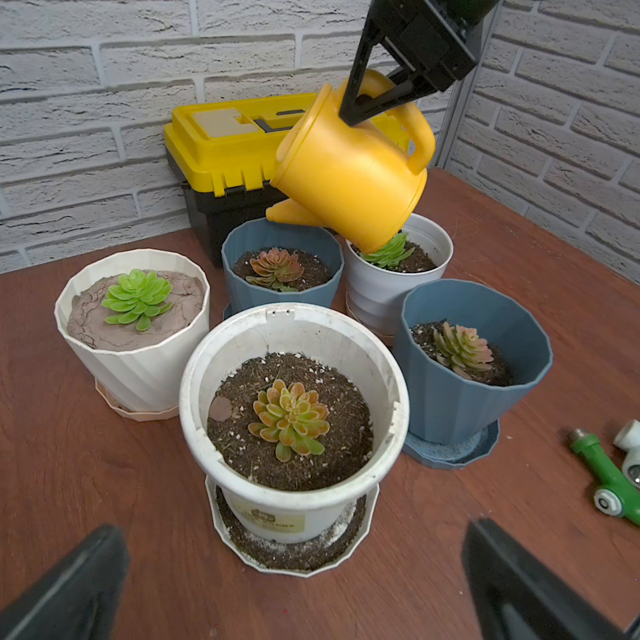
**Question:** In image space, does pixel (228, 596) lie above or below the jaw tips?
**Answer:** below

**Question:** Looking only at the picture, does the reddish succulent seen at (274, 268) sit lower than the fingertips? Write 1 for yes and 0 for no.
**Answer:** 0

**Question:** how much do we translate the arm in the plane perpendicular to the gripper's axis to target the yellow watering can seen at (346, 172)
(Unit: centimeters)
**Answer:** right: 4.3 centimeters, then up: 6.2 centimeters

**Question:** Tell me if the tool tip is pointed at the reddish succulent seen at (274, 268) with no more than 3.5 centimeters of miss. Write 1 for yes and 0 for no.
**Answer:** 0

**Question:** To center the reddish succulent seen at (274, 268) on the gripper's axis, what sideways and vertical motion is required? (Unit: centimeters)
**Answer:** left: 2.6 centimeters, then down: 3.8 centimeters

